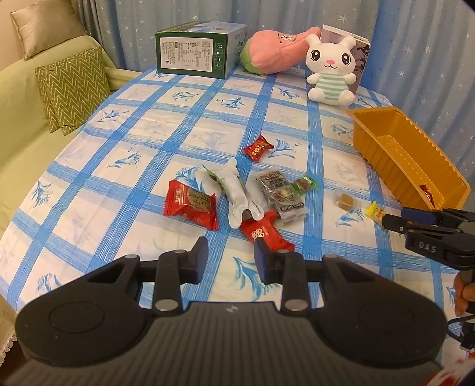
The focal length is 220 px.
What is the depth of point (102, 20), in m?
0.875
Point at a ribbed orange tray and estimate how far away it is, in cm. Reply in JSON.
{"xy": [404, 157], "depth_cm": 38.5}
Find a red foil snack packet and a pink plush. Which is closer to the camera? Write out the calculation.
Red foil snack packet: at (183, 201), depth ~ 24.1 cm
Pink plush: at (269, 51), depth ~ 49.0 cm
Depths: 24.1 < 49.0
Closer: red foil snack packet
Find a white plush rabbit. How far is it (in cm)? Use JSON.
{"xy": [332, 62], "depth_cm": 41.4}
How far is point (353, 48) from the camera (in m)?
0.422
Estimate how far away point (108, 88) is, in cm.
102.5
